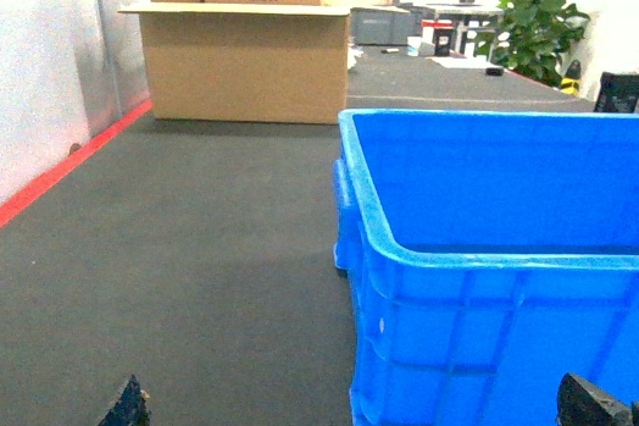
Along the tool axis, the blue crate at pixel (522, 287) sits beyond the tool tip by 144 millimeters.
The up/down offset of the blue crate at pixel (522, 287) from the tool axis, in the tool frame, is 63 millimeters down.
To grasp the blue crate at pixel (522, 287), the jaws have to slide right.
